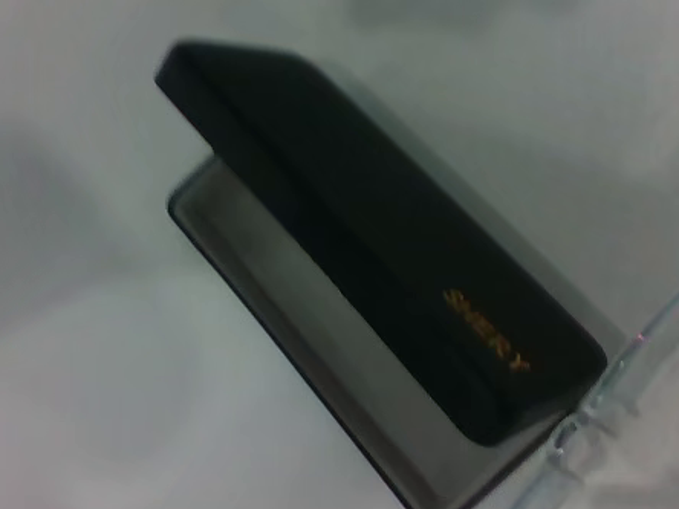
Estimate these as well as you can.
Is the spot at pixel (652,110) nearer to the camera than the spot at pixel (89,427), or the other way round?
the spot at pixel (652,110)
Find the distance between the spot at pixel (230,410) and the camera.
~34.8 centimeters
Can you tell how far the spot at pixel (130,175) is from the camera?
~38.7 centimeters
What depth does the camera see the spot at pixel (506,32) at?
~34.2 centimeters
How far is the spot at pixel (294,25) from where the picture was taken?
~37.6 centimeters
